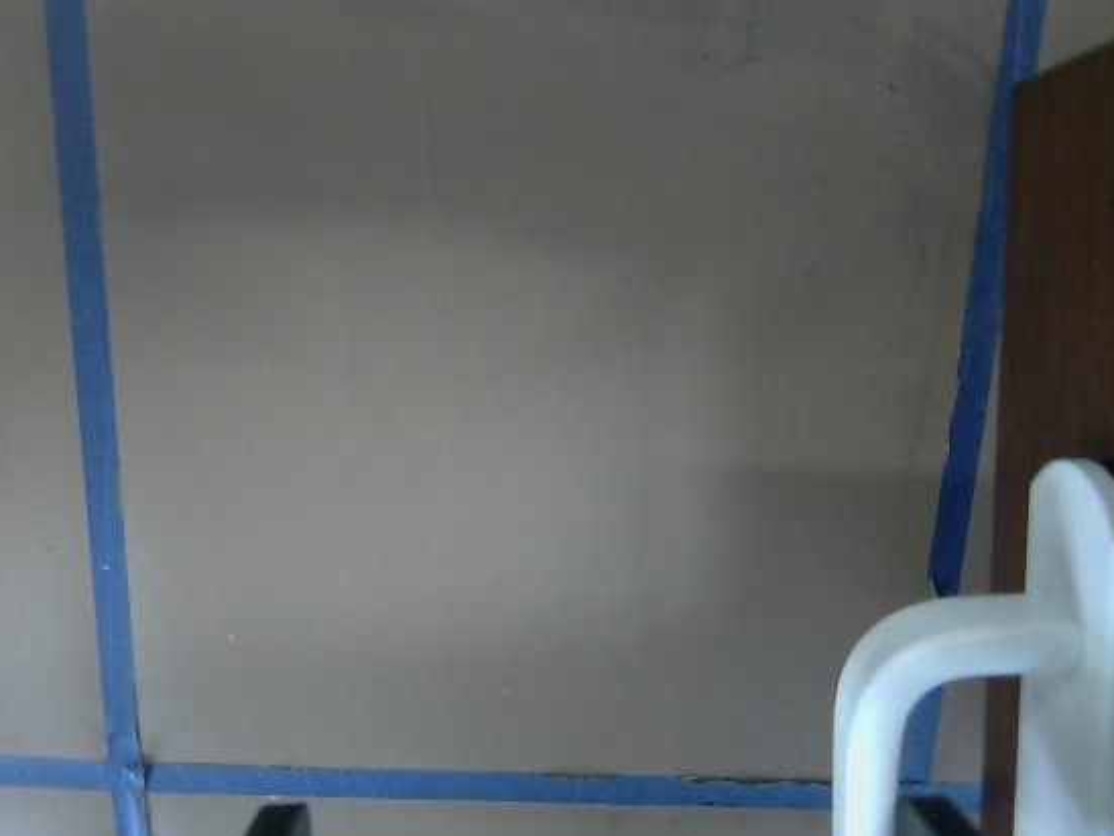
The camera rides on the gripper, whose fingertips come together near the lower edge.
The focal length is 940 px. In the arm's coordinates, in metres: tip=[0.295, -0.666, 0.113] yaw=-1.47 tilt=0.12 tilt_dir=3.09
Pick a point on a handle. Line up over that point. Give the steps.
Handle: at (1088, 678)
Where the gripper would land: (571, 592)
Offset right in the image ≈ 0.090 m
Offset up in the image ≈ 0.018 m, ignoring height (the point only appears below the landing spot because of the viewpoint)
Image right, in the arm's axes = (cos(yaw), sin(yaw)) = (cos(-1.47), sin(-1.47)) = (0.101, -0.995)
Image up, in the arm's axes = (-sin(yaw), cos(yaw)) = (0.995, 0.101)
Move = offset right · image right + offset up · image up = 0.090 · (0.101, -0.995) + 0.018 · (0.995, 0.101) = (0.027, -0.088) m
Target = tip + move = (0.295, -0.666) + (0.027, -0.088) = (0.322, -0.754) m
Length of the move = √(0.027² + (-0.088)²) = 0.092 m
Already lined up (within 0.02 m)? 0.092 ≥ 0.02, so no
